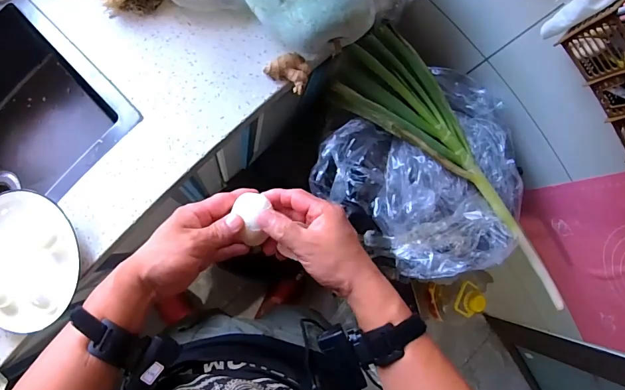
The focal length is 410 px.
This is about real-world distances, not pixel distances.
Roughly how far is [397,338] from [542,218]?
589mm

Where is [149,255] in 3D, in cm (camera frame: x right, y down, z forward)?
(-15.0, 5.5, 35.2)

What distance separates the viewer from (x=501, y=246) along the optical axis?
2.100 feet

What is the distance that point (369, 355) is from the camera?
0.372m

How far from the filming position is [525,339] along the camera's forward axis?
1.201 metres

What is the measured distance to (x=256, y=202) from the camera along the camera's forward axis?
400 millimetres

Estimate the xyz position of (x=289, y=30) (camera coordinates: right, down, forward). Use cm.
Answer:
(-2.2, -21.2, 49.5)

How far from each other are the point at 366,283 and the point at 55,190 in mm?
436

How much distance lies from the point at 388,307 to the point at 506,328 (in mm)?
1171

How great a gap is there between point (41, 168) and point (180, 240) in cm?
54.6

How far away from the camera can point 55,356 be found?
281mm

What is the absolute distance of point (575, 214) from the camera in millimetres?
679

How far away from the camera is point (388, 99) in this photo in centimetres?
63.1

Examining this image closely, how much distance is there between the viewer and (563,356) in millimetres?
1014

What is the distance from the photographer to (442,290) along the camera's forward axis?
139.1 cm

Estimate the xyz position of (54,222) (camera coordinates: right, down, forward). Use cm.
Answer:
(-33.3, 2.7, 45.2)
